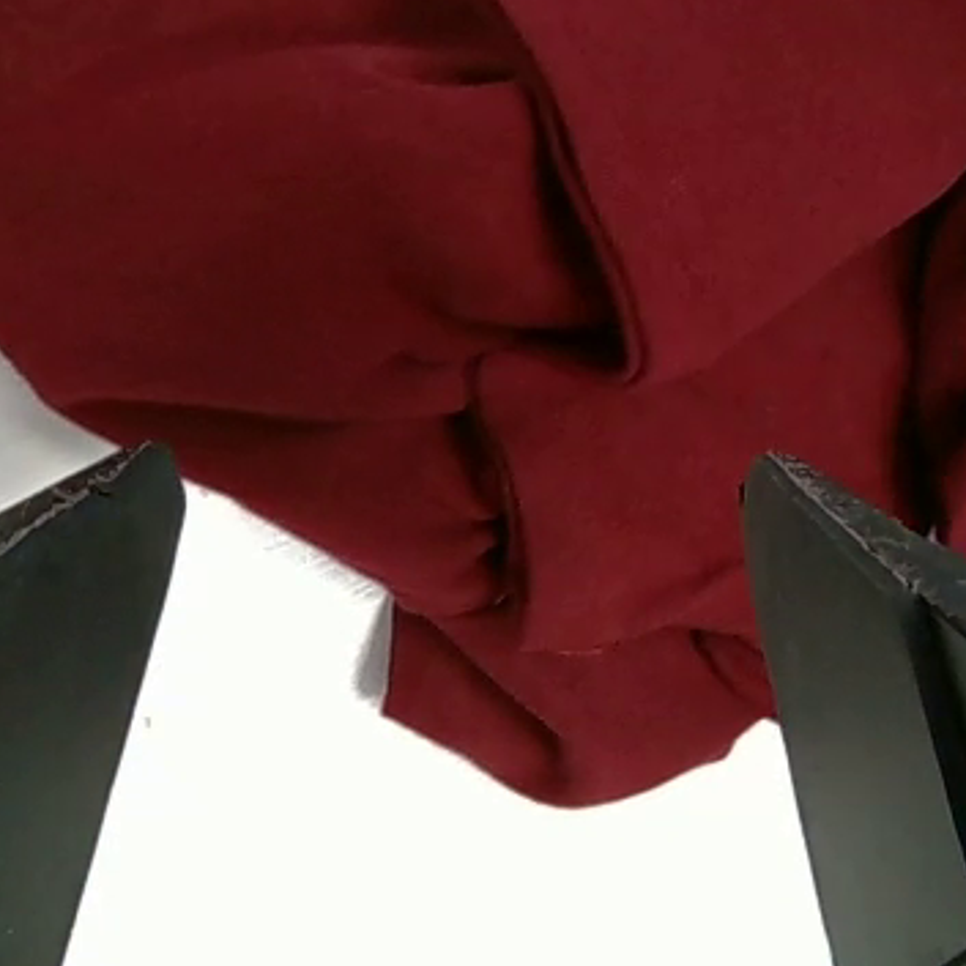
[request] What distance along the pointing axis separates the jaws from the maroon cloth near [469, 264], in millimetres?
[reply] Approx. 39 millimetres
